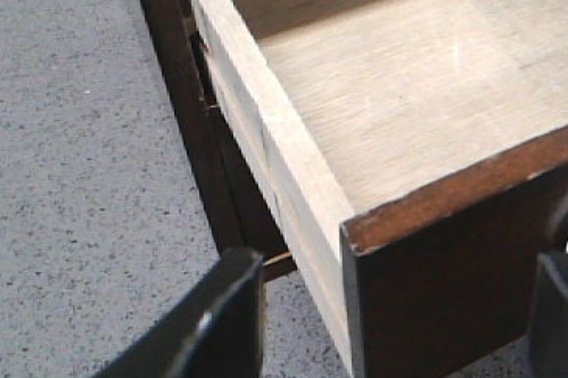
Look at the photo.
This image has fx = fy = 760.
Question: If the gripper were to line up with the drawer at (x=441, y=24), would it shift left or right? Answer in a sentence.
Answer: For the drawer at (x=441, y=24), it's right.

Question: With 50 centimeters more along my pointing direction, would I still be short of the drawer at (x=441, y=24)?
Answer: No.

